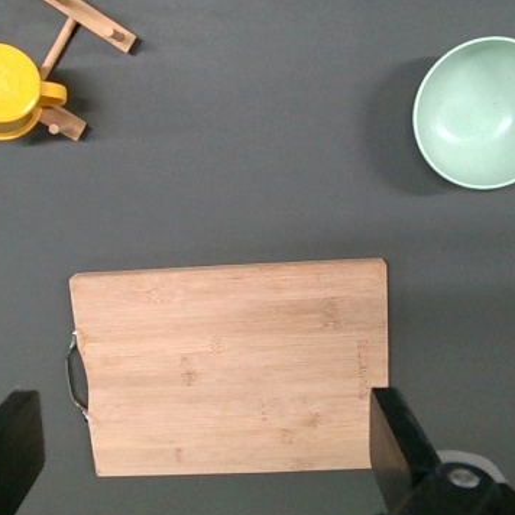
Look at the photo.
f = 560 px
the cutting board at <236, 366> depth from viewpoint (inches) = 23.6
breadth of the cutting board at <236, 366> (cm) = 32.3
